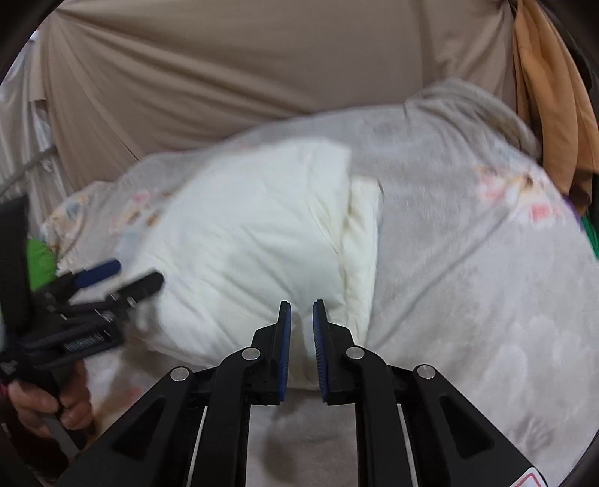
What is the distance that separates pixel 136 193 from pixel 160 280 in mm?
652

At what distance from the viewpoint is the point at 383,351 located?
175 mm

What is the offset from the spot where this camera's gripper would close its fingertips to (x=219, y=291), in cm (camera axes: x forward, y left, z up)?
(1.0, 5.4, 0.9)

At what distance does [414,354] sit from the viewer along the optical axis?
0.164 meters

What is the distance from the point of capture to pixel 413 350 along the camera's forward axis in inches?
6.62

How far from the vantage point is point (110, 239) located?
0.467 m

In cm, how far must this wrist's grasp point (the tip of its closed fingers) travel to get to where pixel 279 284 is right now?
2.4

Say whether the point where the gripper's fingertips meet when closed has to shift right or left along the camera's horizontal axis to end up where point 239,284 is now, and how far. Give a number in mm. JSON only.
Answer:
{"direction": "left", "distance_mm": 41}

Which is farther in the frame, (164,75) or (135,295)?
(164,75)

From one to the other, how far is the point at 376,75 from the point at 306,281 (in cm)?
61.5

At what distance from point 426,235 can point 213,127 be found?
645mm

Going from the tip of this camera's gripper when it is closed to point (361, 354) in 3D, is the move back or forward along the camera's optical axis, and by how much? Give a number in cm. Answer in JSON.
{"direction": "back", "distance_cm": 5.7}

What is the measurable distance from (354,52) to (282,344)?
64.9 cm

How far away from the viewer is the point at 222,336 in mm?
127

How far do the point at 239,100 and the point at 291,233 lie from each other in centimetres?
57.7

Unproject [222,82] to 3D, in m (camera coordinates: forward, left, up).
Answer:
(0.477, 0.215, 0.446)

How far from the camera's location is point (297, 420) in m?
0.138

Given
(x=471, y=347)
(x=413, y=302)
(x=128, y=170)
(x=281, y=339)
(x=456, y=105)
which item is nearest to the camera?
(x=281, y=339)

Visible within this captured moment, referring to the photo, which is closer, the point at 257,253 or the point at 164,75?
the point at 257,253

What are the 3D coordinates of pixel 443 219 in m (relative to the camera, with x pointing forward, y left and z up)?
(0.274, -0.193, 0.039)

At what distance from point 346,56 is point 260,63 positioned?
0.222 metres

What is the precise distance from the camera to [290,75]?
479 millimetres

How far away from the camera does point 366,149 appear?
43.3 centimetres

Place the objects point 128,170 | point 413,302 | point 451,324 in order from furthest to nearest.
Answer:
point 128,170, point 413,302, point 451,324

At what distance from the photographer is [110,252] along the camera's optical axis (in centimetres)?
41.4

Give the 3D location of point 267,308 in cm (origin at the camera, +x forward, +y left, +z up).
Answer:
(13.7, 2.1, -3.7)

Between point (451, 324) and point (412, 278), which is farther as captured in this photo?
point (412, 278)
